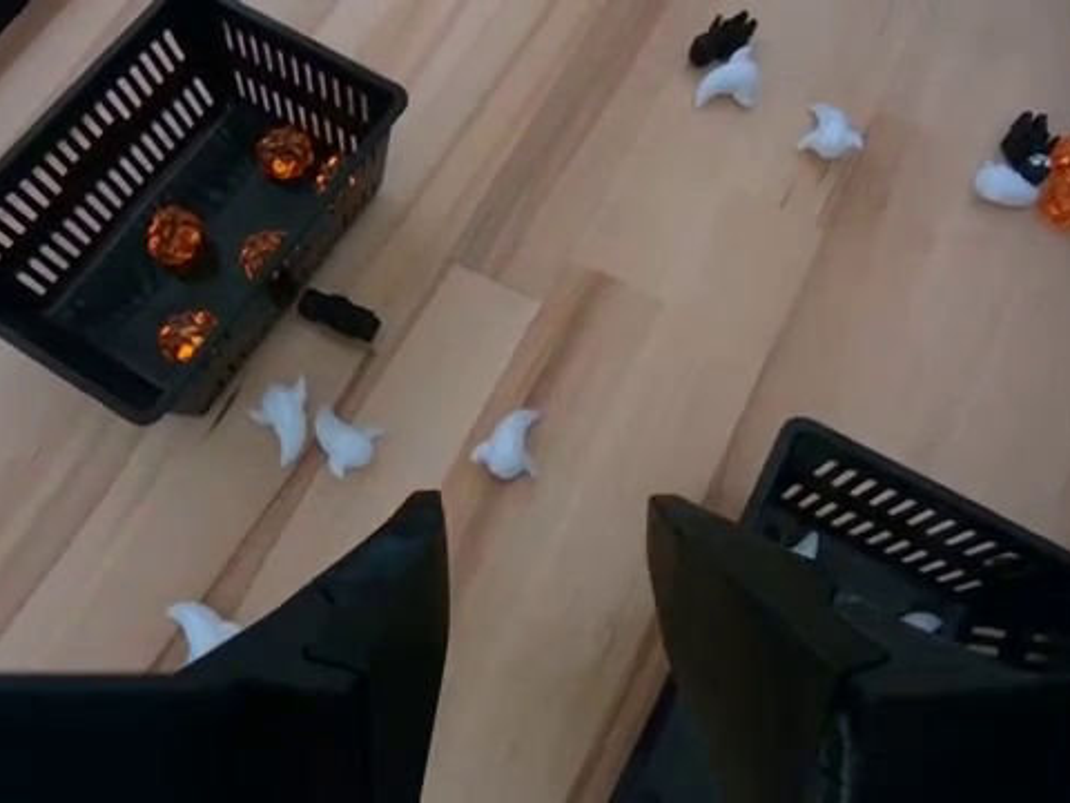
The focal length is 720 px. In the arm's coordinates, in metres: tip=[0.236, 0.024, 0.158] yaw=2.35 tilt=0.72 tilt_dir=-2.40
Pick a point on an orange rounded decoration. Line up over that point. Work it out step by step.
Orange rounded decoration: pixel (284, 148)
Spot straight below the gripper: (515, 622)
Gap right in the image ≈ -0.100 m
Gap up in the image ≈ 0.196 m
Image right, in the arm's axes = (cos(yaw), sin(yaw)) = (cos(2.35), sin(2.35)) = (-0.703, 0.711)
Image up, in the arm's axes = (-sin(yaw), cos(yaw)) = (-0.711, -0.703)
Move = gap right × image right + gap up × image up = -0.100 × (-0.703, 0.711) + 0.196 × (-0.711, -0.703) = (-0.069, -0.209) m
New position = tip + move = (0.236, 0.024) + (-0.069, -0.209) = (0.167, -0.185) m
Distance to move = √((-0.069)² + (-0.209)²) = 0.220 m
Lined up already (within 0.02 m)? 0.220 ≥ 0.02, so no
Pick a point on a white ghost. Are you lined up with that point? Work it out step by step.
White ghost: pixel (502, 456)
Spot straight below the gripper: (515, 622)
Gap right in the image ≈ -0.005 m
Gap up in the image ≈ 0.060 m
Image right, in the arm's axes = (cos(yaw), sin(yaw)) = (cos(2.35), sin(2.35)) = (-0.703, 0.711)
Image up, in the arm's axes = (-sin(yaw), cos(yaw)) = (-0.711, -0.703)
Move = gap right × image right + gap up × image up = -0.005 × (-0.703, 0.711) + 0.060 × (-0.711, -0.703) = (-0.039, -0.046) m
New position = tip + move = (0.236, 0.024) + (-0.039, -0.046) = (0.197, -0.022) m
Distance to move = √((-0.039)² + (-0.046)²) = 0.060 m
Lined up (within 0.02 m)? 0.060 ≥ 0.02, so no
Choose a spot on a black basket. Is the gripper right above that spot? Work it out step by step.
Black basket: pixel (210, 76)
Spot straight below the gripper: (515, 622)
Gap right in the image ≈ -0.133 m
Gap up in the image ≈ 0.225 m
Image right, in the arm's axes = (cos(yaw), sin(yaw)) = (cos(2.35), sin(2.35)) = (-0.703, 0.711)
Image up, in the arm's axes = (-sin(yaw), cos(yaw)) = (-0.711, -0.703)
Move = gap right × image right + gap up × image up = -0.133 × (-0.703, 0.711) + 0.225 × (-0.711, -0.703) = (-0.066, -0.253) m
New position = tip + move = (0.236, 0.024) + (-0.066, -0.253) = (0.170, -0.229) m
Distance to move = √((-0.066)² + (-0.253)²) = 0.261 m
Lined up (within 0.02 m)? 0.261 ≥ 0.02, so no
